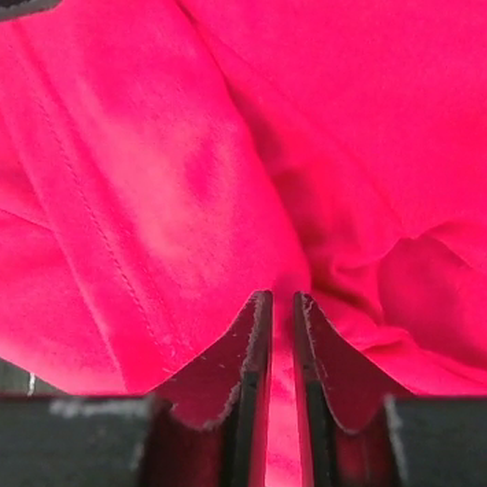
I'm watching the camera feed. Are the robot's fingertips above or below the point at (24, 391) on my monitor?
above

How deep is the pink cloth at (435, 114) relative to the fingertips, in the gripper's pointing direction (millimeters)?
50

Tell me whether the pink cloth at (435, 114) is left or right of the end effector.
right

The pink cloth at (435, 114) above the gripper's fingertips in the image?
yes

